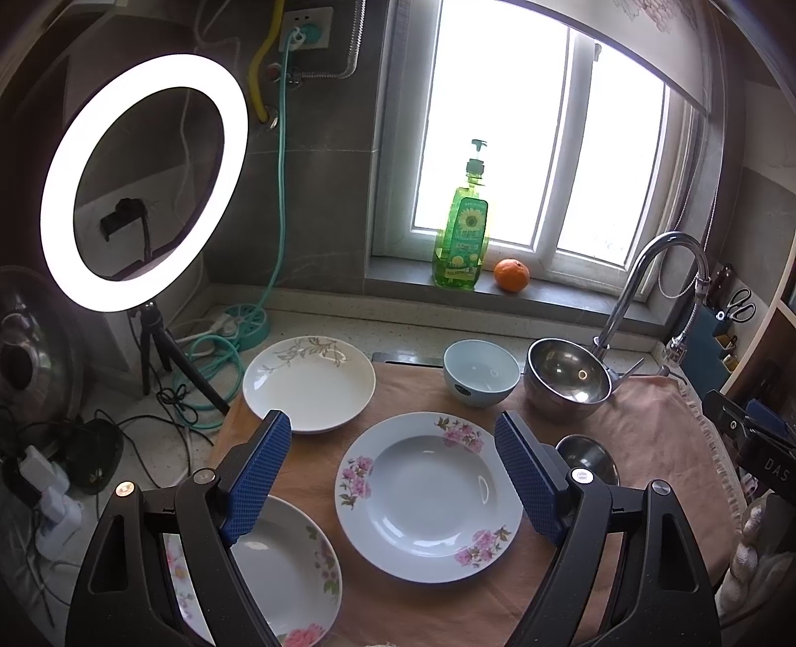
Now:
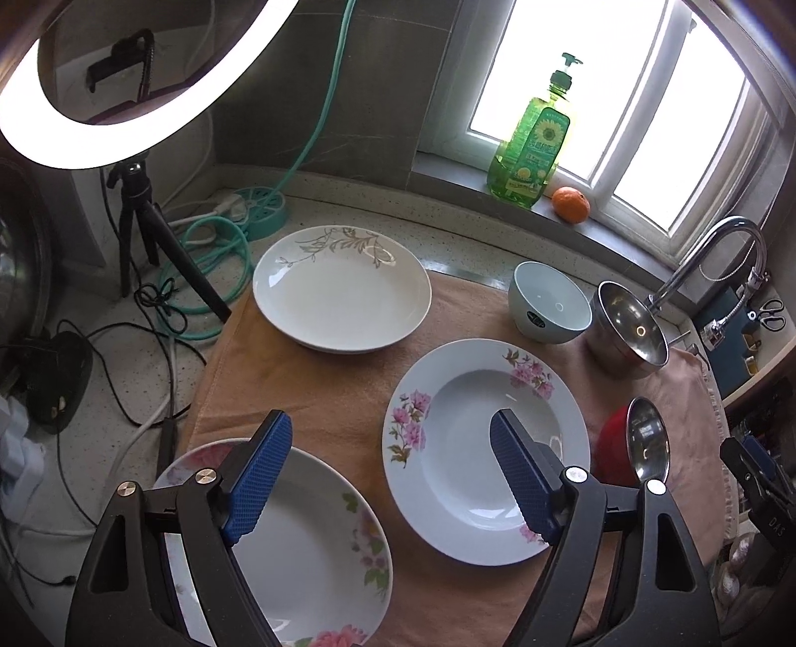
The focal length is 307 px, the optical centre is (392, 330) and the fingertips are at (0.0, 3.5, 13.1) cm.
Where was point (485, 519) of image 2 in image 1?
[426, 548]
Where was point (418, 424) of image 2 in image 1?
[363, 479]
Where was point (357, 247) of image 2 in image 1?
[321, 352]
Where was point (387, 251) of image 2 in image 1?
[342, 353]
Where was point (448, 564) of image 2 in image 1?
[397, 584]
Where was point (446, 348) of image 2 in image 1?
[385, 423]
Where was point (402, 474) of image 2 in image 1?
[350, 514]
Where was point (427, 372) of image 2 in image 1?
[370, 441]
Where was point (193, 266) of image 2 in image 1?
[199, 375]
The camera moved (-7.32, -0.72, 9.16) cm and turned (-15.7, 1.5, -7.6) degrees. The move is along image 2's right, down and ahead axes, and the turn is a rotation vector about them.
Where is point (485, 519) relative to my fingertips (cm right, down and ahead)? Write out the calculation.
Same point in image 1: (426, 548)
Lens distortion: too large to triangulate
Estimated depth ≈ 20.1 cm
Right of the camera ≈ 7.4 cm
Down from the camera ≈ 15.0 cm
From the fingertips = (right, down, depth) - fingertips = (7.4, 15.0, 20.1) - (0.0, 3.5, 13.1) = (7.4, 11.5, 7.0) cm
Between the fingers? no
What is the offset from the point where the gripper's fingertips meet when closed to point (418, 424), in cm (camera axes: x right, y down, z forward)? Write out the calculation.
Same point in image 1: (363, 479)
Lens distortion: too large to triangulate
Estimated depth ≈ 22.9 cm
Right of the camera ≈ 2.0 cm
Down from the camera ≈ 7.3 cm
From the fingertips = (right, down, depth) - fingertips = (2.0, 7.3, 22.9) - (0.0, 3.5, 13.1) = (2.0, 3.8, 9.8) cm
Between the fingers? no
